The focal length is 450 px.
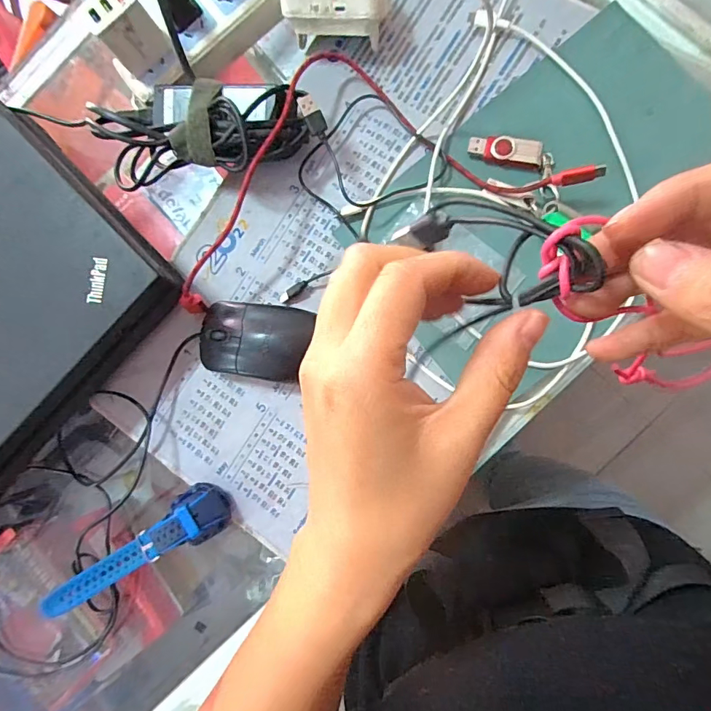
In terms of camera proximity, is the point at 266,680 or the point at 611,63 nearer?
the point at 266,680

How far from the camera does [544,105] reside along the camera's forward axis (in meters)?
0.34

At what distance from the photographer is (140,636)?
483 millimetres

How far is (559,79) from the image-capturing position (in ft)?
1.10

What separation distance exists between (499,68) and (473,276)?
0.28 meters

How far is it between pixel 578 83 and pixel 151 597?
0.63 m

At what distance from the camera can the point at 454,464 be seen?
0.471 ft

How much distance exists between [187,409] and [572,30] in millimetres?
419

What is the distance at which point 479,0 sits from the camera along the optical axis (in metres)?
0.35

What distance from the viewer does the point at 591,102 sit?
33.1 centimetres

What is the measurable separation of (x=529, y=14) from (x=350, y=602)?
0.42 m

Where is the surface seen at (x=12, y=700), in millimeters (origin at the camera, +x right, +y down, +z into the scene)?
(-378, 381, 494)

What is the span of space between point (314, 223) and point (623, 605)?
338 millimetres

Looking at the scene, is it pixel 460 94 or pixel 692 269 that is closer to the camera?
pixel 692 269

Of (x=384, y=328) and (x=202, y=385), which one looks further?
(x=202, y=385)

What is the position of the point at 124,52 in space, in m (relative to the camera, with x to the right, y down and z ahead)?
(-0.172, -0.226, 0.335)

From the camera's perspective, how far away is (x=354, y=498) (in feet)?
0.48

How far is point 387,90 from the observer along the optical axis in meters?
0.35

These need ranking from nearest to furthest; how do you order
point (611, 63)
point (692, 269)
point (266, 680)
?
point (692, 269) → point (266, 680) → point (611, 63)

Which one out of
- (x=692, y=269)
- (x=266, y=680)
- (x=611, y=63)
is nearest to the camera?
(x=692, y=269)

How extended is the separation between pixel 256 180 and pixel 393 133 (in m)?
0.12

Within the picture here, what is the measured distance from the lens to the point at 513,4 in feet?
1.13

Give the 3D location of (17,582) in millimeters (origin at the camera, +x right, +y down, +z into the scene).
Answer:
(-341, 229, 451)
